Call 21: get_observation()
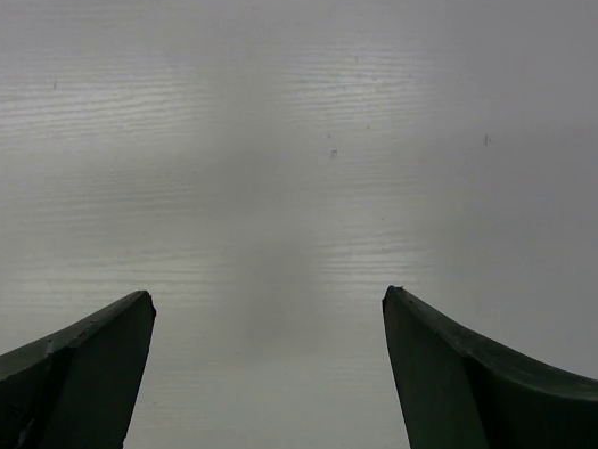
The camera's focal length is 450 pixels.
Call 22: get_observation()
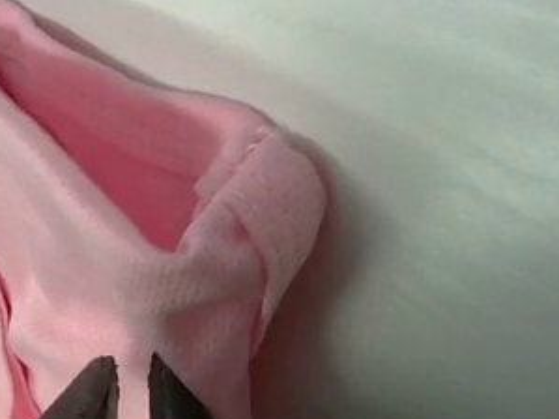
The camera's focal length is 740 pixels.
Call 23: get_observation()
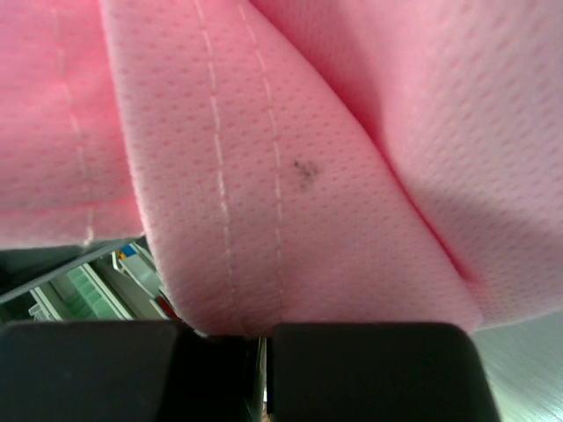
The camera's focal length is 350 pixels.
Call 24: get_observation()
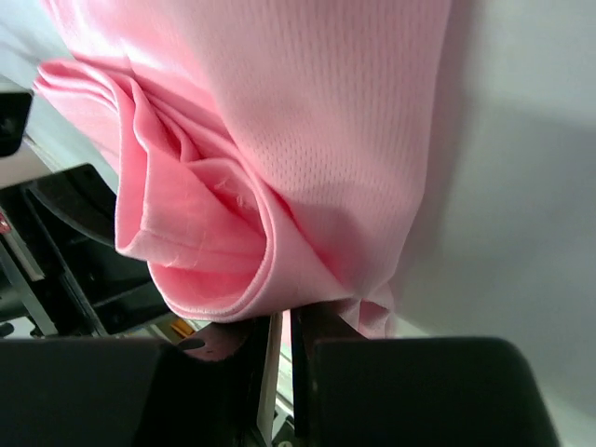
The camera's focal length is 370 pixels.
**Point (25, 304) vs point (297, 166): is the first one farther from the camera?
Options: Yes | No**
Yes

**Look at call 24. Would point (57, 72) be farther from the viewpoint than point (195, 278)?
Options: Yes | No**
Yes

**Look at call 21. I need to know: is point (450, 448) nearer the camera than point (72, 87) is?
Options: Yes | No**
Yes

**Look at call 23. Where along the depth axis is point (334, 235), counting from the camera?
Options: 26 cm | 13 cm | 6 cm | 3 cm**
6 cm

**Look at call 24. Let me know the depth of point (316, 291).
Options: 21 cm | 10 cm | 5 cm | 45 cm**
10 cm

